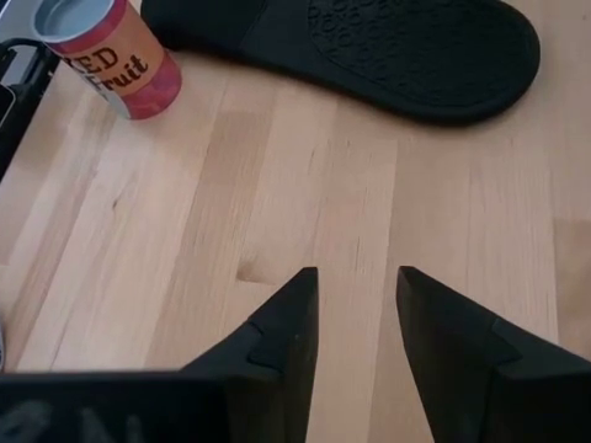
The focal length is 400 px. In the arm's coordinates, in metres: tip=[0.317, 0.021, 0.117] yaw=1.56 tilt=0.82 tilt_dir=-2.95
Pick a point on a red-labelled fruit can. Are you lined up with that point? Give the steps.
Red-labelled fruit can: pixel (105, 52)
Going straight down, the gripper lands at: (390, 351)
Error right in the image ≈ -0.174 m
Error up in the image ≈ 0.187 m
Image right, in the arm's axes = (cos(yaw), sin(yaw)) = (cos(1.56), sin(1.56)) = (0.011, 1.000)
Image up, in the arm's axes = (-sin(yaw), cos(yaw)) = (-1.000, 0.011)
Move = error right × image right + error up × image up = -0.174 × (0.011, 1.000) + 0.187 × (-1.000, 0.011) = (-0.189, -0.172) m
New position = tip + move = (0.317, 0.021) + (-0.189, -0.172) = (0.128, -0.151) m
Length of the move = √((-0.189)² + (-0.172)²) = 0.256 m
Lined up (within 0.02 m)? 0.256 ≥ 0.02, so no
